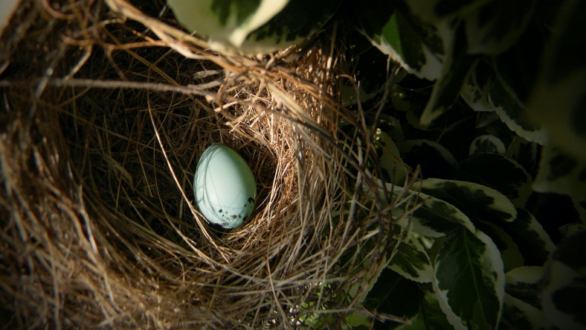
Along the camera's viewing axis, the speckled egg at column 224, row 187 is 13.9 cm out.
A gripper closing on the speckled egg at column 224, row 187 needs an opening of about 2.0 cm.
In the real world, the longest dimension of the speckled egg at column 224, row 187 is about 2.9 cm.
